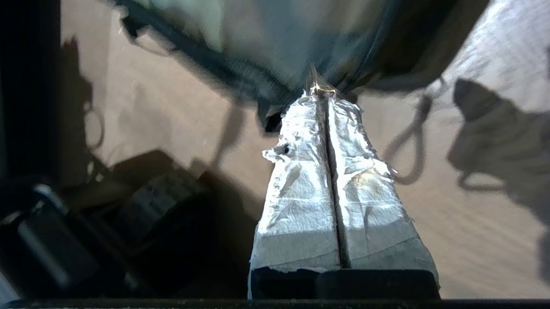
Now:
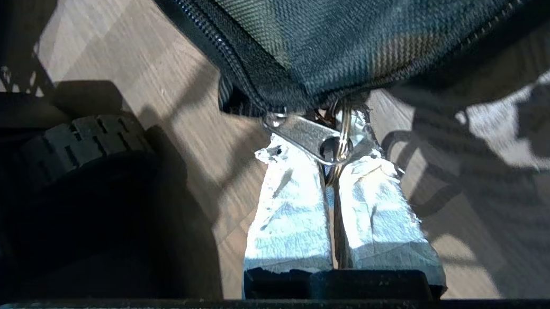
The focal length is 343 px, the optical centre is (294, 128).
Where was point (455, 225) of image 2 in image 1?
[452, 165]
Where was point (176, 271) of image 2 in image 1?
hidden
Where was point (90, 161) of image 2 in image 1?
[170, 208]
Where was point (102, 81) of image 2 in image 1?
[151, 151]
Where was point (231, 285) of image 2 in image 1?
hidden
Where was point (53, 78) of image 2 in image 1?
[107, 163]
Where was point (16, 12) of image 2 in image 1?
[64, 120]
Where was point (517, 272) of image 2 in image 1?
[506, 183]
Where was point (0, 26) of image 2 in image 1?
[53, 136]
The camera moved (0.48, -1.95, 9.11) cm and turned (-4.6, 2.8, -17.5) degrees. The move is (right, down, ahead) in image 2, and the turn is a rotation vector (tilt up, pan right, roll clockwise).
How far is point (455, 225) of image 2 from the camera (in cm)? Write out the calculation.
Same point in image 1: (452, 165)
Lens distortion: small
Without the rotation = (452, 165) rotated by (4.6, -2.8, 17.5) degrees = (417, 179)
Shift in y = 179 - 225 = -46 px
Pixels from centre = 179 - 128 = 51 px
Depth = (focal length * move down - pixels from centre * move ahead) / shift = (343 * (-1.95) - 51 * 9.11) / (-46) = (-668.85 - 464.61) / (-46) = -1133.46 / (-46) = 24.6 cm
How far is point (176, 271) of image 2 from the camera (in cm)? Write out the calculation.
Same point in image 1: hidden, so can't triangulate
Estimated depth ~ 43.6 cm
